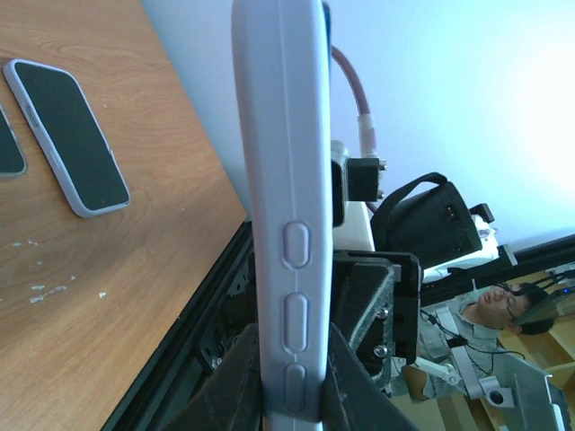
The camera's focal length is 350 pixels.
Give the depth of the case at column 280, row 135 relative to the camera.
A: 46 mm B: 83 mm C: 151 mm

A: 46 mm

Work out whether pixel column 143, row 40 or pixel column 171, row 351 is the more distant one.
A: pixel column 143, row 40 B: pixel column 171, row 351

A: pixel column 143, row 40

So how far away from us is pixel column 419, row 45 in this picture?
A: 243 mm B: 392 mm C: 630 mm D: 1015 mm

C: 630 mm

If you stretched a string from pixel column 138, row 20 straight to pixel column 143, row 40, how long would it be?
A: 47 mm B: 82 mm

A: 47 mm

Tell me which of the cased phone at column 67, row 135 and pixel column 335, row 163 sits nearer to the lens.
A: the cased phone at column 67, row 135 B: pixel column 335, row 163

B: pixel column 335, row 163

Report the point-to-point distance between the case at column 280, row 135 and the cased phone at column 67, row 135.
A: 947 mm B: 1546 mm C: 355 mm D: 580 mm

C: 355 mm

